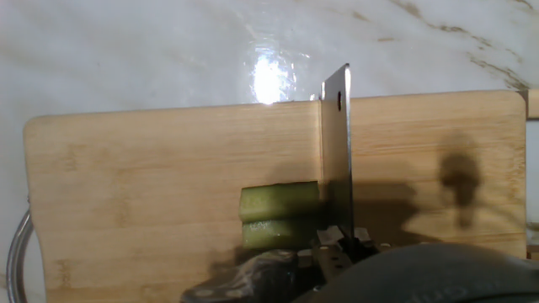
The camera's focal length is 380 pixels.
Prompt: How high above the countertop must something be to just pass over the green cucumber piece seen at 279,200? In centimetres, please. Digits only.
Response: 3.1

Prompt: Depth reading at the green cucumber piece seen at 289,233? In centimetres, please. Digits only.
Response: 24.6

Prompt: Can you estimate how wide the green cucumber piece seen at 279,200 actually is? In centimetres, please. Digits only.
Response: 2.3

